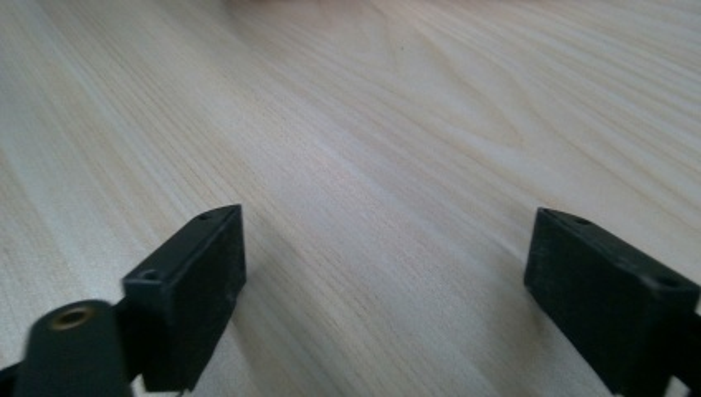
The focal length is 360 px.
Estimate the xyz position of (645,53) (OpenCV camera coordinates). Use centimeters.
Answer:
(12.3, -6.0, 14.9)

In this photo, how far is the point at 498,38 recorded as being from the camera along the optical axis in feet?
0.504

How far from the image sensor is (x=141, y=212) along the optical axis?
0.372 feet

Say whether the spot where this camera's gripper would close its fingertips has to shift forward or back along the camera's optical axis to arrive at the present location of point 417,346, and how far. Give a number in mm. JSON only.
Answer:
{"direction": "back", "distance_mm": 19}

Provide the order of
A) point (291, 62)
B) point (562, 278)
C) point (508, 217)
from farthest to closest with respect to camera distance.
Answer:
point (291, 62) > point (508, 217) > point (562, 278)

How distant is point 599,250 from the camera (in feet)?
0.220

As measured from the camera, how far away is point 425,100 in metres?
0.136

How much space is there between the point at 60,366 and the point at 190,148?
90mm

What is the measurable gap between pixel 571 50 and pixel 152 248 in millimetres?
176

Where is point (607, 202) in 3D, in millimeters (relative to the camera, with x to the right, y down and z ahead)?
(83, 1, 115)

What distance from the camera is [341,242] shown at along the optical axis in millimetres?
108

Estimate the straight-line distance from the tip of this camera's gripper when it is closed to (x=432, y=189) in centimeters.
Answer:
2.1

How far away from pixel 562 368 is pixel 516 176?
2.29 inches

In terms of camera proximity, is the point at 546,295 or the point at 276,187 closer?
the point at 546,295

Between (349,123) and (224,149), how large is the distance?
0.149ft

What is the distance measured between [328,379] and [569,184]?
0.097 meters

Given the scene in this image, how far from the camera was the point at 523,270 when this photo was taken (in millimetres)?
104

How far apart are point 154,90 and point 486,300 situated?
0.460ft

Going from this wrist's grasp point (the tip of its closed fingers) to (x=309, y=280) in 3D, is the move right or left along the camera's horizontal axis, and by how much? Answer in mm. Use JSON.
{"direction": "left", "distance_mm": 20}

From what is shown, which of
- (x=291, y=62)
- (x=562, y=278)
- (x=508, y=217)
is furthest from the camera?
(x=291, y=62)

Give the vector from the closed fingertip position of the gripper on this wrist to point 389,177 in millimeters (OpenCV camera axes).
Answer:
(4, -13, 7)

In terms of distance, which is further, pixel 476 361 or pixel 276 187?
pixel 276 187

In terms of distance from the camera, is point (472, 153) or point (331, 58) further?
point (331, 58)

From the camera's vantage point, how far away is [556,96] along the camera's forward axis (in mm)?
137

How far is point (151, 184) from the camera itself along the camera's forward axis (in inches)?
4.66

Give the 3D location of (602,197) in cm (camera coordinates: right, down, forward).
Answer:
(8.2, 0.0, 11.6)

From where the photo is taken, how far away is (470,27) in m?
0.157
